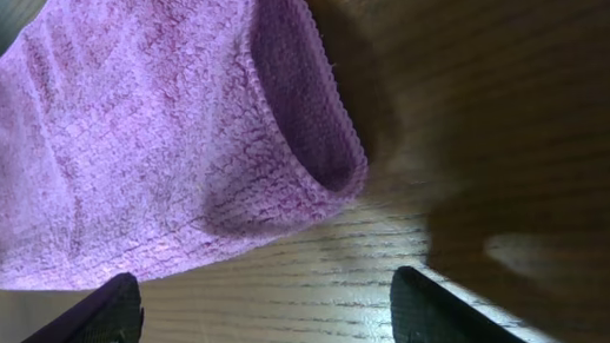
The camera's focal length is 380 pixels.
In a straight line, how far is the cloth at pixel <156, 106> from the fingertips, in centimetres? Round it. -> around 9 centimetres
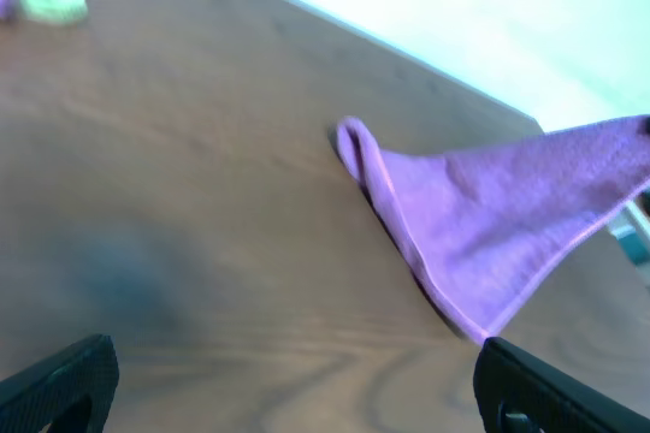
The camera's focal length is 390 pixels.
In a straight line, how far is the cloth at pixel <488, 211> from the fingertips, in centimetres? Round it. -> around 40 centimetres
